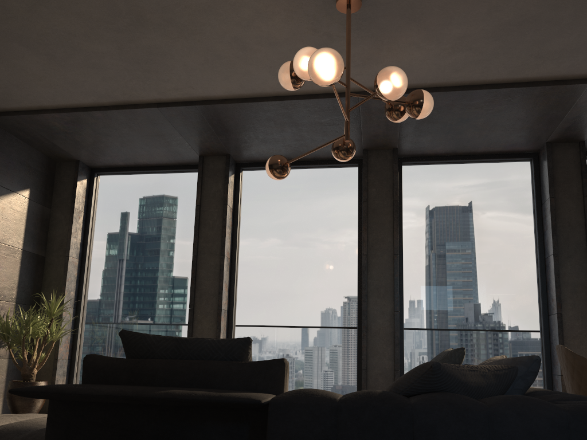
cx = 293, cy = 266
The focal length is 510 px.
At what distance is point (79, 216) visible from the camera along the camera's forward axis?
6.21 metres

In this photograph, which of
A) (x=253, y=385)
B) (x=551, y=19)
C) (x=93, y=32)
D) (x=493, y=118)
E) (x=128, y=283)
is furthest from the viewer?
(x=128, y=283)

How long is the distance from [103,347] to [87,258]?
3.69 feet

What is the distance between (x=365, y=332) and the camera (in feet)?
17.3

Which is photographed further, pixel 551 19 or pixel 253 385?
pixel 551 19

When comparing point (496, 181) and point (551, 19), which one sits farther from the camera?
point (496, 181)

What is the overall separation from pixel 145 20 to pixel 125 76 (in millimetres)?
845

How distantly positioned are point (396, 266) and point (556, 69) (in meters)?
2.28

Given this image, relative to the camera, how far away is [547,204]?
5.28 meters

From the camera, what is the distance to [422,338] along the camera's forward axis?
5.46 metres

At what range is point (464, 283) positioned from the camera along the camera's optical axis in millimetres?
5495

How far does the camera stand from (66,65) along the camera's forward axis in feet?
13.9

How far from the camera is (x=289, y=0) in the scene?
339 centimetres

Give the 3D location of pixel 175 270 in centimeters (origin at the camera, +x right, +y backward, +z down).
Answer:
(-141, -606, 4)

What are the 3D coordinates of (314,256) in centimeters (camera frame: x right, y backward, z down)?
(25, -581, -11)

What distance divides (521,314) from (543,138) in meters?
1.85

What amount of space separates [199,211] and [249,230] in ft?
2.01

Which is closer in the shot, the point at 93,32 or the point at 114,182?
the point at 93,32

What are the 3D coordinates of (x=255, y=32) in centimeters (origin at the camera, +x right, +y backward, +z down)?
(-28, -374, -173)

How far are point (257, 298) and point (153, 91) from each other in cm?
247

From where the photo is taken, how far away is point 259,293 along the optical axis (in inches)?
230

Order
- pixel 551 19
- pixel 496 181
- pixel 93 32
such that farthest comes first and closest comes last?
pixel 496 181
pixel 93 32
pixel 551 19

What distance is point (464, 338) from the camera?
17.7 ft
